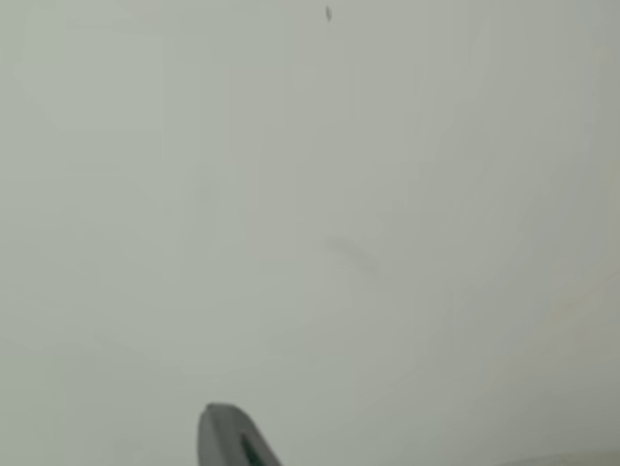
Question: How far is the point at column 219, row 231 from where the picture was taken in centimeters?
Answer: 56.0 cm.

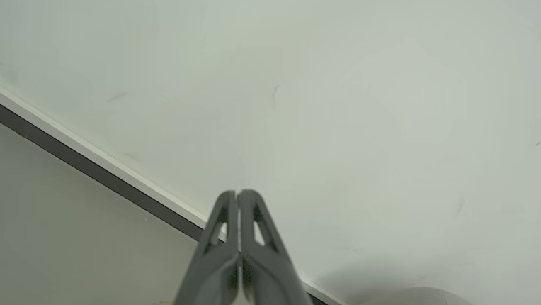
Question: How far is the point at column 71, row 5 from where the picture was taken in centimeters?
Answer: 50.5 cm.

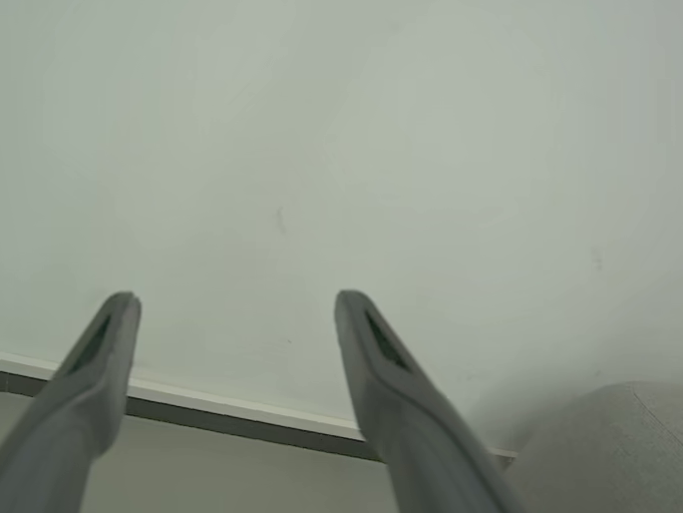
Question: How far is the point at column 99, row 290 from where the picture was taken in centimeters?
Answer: 59.8 cm.

